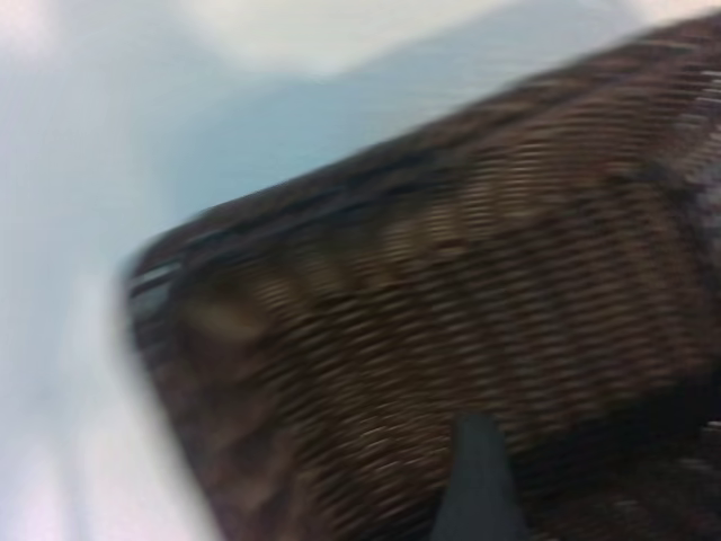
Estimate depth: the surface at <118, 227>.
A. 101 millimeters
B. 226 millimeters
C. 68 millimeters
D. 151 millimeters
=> B.
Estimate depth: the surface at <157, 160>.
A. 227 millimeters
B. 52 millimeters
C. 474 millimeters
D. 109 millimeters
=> A.
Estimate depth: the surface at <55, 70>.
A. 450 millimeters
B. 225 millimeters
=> B.
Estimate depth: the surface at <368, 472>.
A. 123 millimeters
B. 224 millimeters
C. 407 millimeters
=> B.
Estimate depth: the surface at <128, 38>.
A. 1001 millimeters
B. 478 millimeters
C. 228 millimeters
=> C.
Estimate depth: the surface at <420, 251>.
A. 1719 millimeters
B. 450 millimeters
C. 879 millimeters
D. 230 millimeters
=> D.
